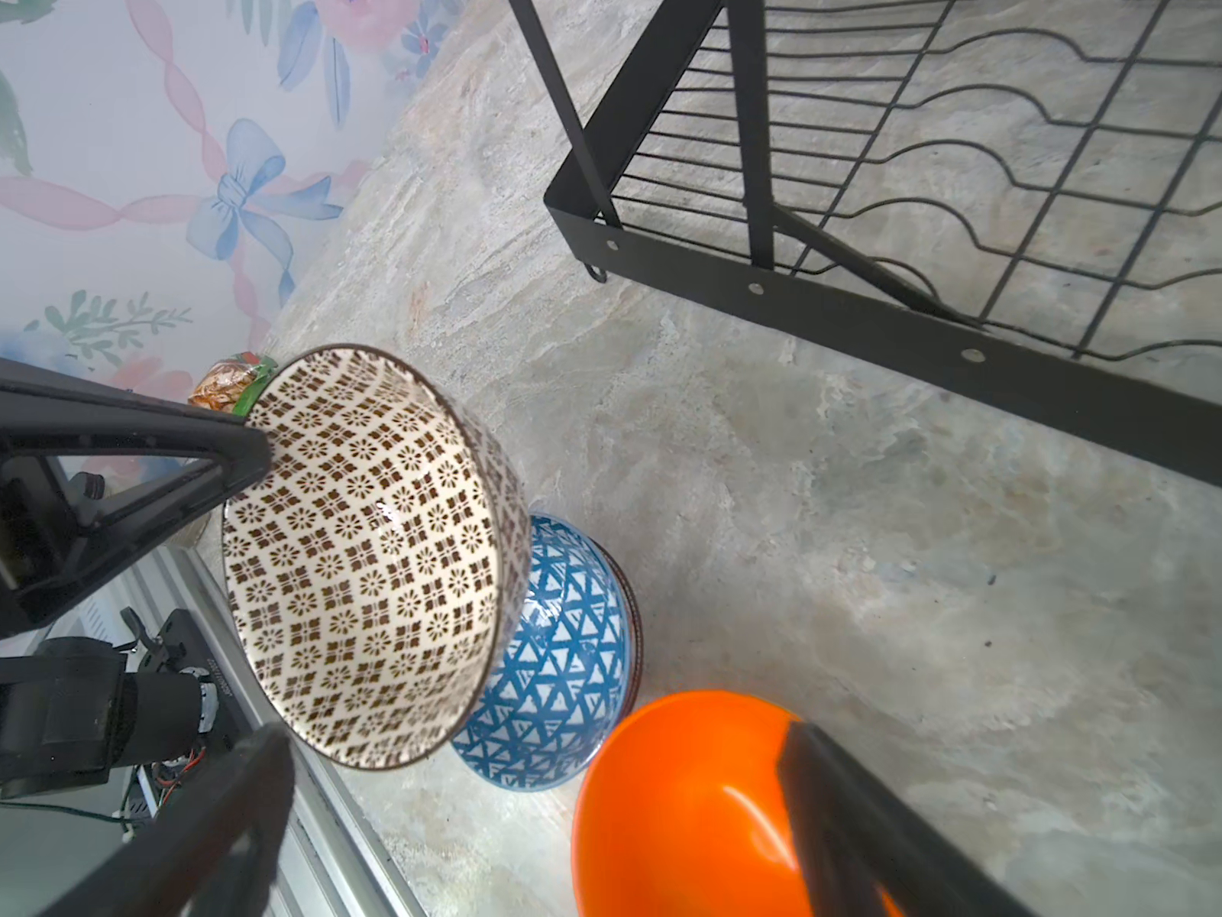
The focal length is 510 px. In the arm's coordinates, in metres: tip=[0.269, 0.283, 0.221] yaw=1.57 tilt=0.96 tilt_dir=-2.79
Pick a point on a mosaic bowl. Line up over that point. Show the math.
Mosaic bowl: pixel (380, 533)
Where the gripper would land: (680, 721)
Offset right in the image ≈ -0.089 m
Offset up in the image ≈ 0.063 m
Image right, in the arm's axes = (cos(yaw), sin(yaw)) = (cos(1.57), sin(1.57)) = (0.001, 1.000)
Image up, in the arm's axes = (-sin(yaw), cos(yaw)) = (-1.000, 0.001)
Move = offset right × image right + offset up × image up = -0.089 × (0.001, 1.000) + 0.063 × (-1.000, 0.001) = (-0.063, -0.089) m
New position = tip + move = (0.269, 0.283) + (-0.063, -0.089) = (0.206, 0.194) m
Length of the move = √((-0.063)² + (-0.089)²) = 0.109 m
Already lined up (within 0.02 m)? 0.109 ≥ 0.02, so no
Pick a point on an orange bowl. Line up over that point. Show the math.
Orange bowl: pixel (680, 832)
Where the gripper would land: (680, 721)
Offset right in the image ≈ -0.011 m
Offset up in the image ≈ -0.041 m
Image right, in the arm's axes = (cos(yaw), sin(yaw)) = (cos(1.57), sin(1.57)) = (0.001, 1.000)
Image up, in the arm's axes = (-sin(yaw), cos(yaw)) = (-1.000, 0.001)
Move = offset right × image right + offset up × image up = -0.011 × (0.001, 1.000) + (-0.041) × (-1.000, 0.001) = (0.041, -0.011) m
New position = tip + move = (0.269, 0.283) + (0.041, -0.011) = (0.310, 0.272) m
Length of the move = √(0.041² + (-0.011)²) = 0.042 m
Already lined up (within 0.02 m)? 0.042 ≥ 0.02, so no
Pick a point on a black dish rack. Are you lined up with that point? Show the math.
Black dish rack: pixel (991, 202)
Where the gripper would land: (680, 721)
Offset right in the image ≈ 0.179 m
Offset up in the image ≈ 0.231 m
Image right, in the arm's axes = (cos(yaw), sin(yaw)) = (cos(1.57), sin(1.57)) = (0.001, 1.000)
Image up, in the arm's axes = (-sin(yaw), cos(yaw)) = (-1.000, 0.001)
Move = offset right × image right + offset up × image up = 0.179 × (0.001, 1.000) + 0.231 × (-1.000, 0.001) = (-0.231, 0.179) m
New position = tip + move = (0.269, 0.283) + (-0.231, 0.179) = (0.038, 0.462) m
Length of the move = √((-0.231)² + 0.179²) = 0.292 m
Lined up (within 0.02 m)? 0.292 ≥ 0.02, so no
